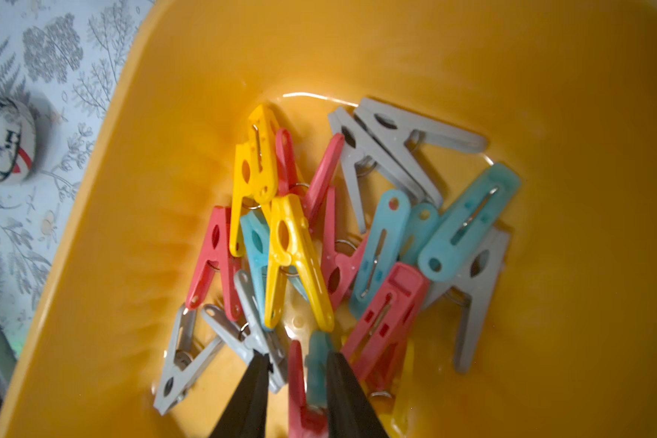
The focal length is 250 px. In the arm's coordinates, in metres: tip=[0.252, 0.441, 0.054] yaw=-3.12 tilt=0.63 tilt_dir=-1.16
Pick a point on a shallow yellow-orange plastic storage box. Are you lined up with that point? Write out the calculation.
Shallow yellow-orange plastic storage box: at (540, 73)
Going straight down, the gripper lands at: (307, 353)
Offset right in the picture: about 0.080 m
Offset up in the picture: about 0.092 m
Picture right, in the arm's axes = (cos(yaw), sin(yaw)) = (cos(-3.12), sin(-3.12)) = (-1.000, -0.022)
Picture up, in the arm's axes = (-sin(yaw), cos(yaw)) = (0.022, -1.000)
Move = offset right * picture right + offset up * picture up = 0.080 * (-1.000, -0.022) + 0.092 * (0.022, -1.000) = (-0.078, -0.094) m
Target = tip + move = (0.252, 0.441) + (-0.078, -0.094) = (0.174, 0.347) m
Length of the move = sqrt((-0.078)^2 + (-0.094)^2) = 0.122 m
Lined up (within 0.02 m)? 0.122 >= 0.02, so no
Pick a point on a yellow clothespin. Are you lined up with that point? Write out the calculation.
Yellow clothespin: at (292, 250)
Going straight down, the gripper lands at: (307, 353)
Offset right in the picture: about -0.005 m
Offset up in the picture: about 0.041 m
Picture right, in the arm's axes = (cos(yaw), sin(yaw)) = (cos(-3.12), sin(-3.12)) = (-1.000, -0.022)
Picture up, in the arm's axes = (-sin(yaw), cos(yaw)) = (0.022, -1.000)
Move = offset right * picture right + offset up * picture up = -0.005 * (-1.000, -0.022) + 0.041 * (0.022, -1.000) = (0.006, -0.041) m
Target = tip + move = (0.252, 0.441) + (0.006, -0.041) = (0.258, 0.400) m
Length of the move = sqrt(0.006^2 + (-0.041)^2) = 0.041 m
Lined up (within 0.02 m)? 0.041 >= 0.02, so no
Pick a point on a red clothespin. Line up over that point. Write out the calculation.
Red clothespin: at (215, 260)
Going straight down, the gripper lands at: (307, 353)
Offset right in the picture: about -0.051 m
Offset up in the picture: about 0.036 m
Picture right, in the arm's axes = (cos(yaw), sin(yaw)) = (cos(-3.12), sin(-3.12)) = (-1.000, -0.022)
Picture up, in the arm's axes = (-sin(yaw), cos(yaw)) = (0.022, -1.000)
Move = offset right * picture right + offset up * picture up = -0.051 * (-1.000, -0.022) + 0.036 * (0.022, -1.000) = (0.052, -0.035) m
Target = tip + move = (0.252, 0.441) + (0.052, -0.035) = (0.304, 0.406) m
Length of the move = sqrt(0.052^2 + (-0.035)^2) = 0.063 m
Lined up before the move (within 0.02 m)? 0.063 >= 0.02, so no
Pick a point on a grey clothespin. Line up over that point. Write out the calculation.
Grey clothespin: at (182, 369)
Going straight down, the gripper lands at: (307, 353)
Offset right in the picture: about -0.073 m
Offset up in the picture: about -0.019 m
Picture right, in the arm's axes = (cos(yaw), sin(yaw)) = (cos(-3.12), sin(-3.12)) = (-1.000, -0.022)
Picture up, in the arm's axes = (-sin(yaw), cos(yaw)) = (0.022, -1.000)
Move = offset right * picture right + offset up * picture up = -0.073 * (-1.000, -0.022) + (-0.019) * (0.022, -1.000) = (0.073, 0.021) m
Target = tip + move = (0.252, 0.441) + (0.073, 0.021) = (0.325, 0.462) m
Length of the move = sqrt(0.073^2 + 0.021^2) = 0.076 m
Lined up before the move (within 0.02 m)? 0.076 >= 0.02, so no
